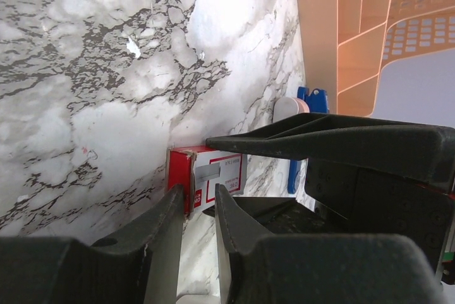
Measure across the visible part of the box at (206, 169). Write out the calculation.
Real size ≈ 3.6 cm
Endpoints: (206, 147), (206, 208)
Apparent size = 208 - 147 = 61 px
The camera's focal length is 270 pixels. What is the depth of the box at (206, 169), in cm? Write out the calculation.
Distance from the camera = focal length · real size / apparent size = 270 · 3.6 / 61 = 15.9 cm
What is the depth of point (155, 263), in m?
0.071
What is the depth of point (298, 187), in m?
0.458
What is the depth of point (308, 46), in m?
0.346
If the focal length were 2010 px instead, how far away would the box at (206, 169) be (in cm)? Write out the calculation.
Distance from the camera = focal length · real size / apparent size = 2010 · 3.6 / 61 = 118.6 cm
